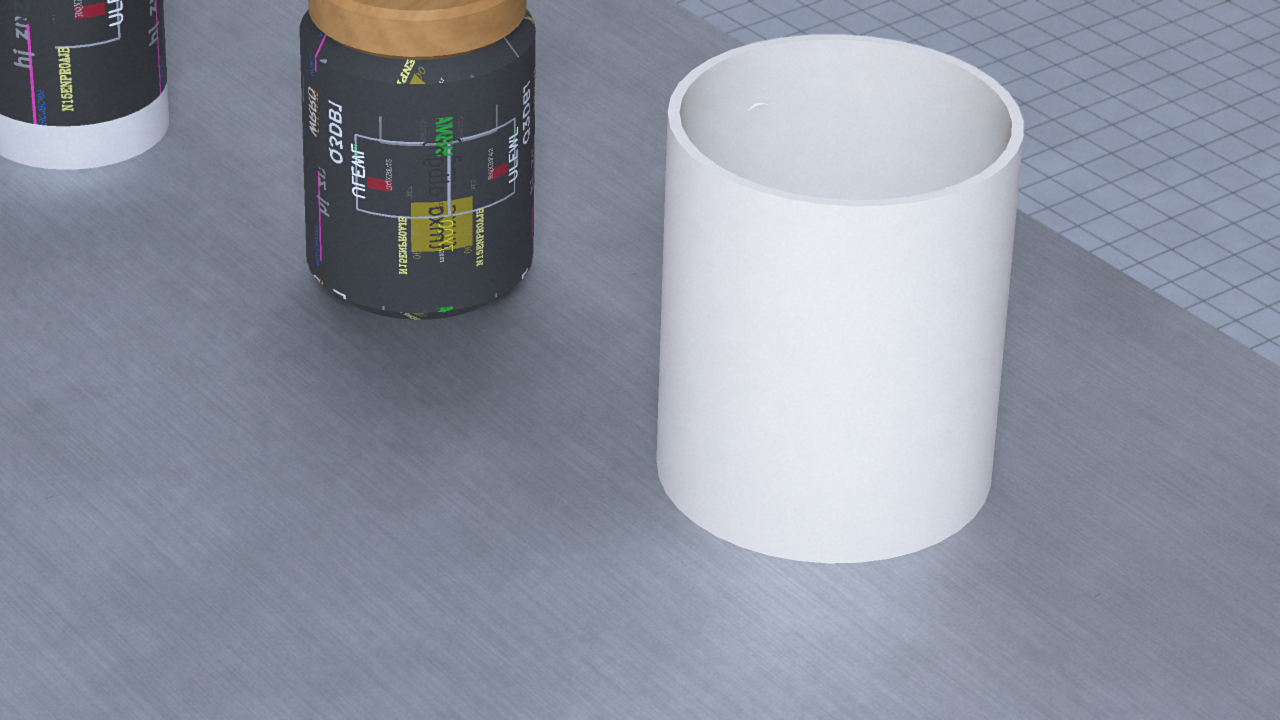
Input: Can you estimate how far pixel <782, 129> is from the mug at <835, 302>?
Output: 85 mm
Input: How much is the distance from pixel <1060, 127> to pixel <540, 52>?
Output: 1329 mm
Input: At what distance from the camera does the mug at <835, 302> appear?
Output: 893 mm
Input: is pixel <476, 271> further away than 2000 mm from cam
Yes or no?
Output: No
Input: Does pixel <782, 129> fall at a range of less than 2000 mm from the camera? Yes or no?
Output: Yes
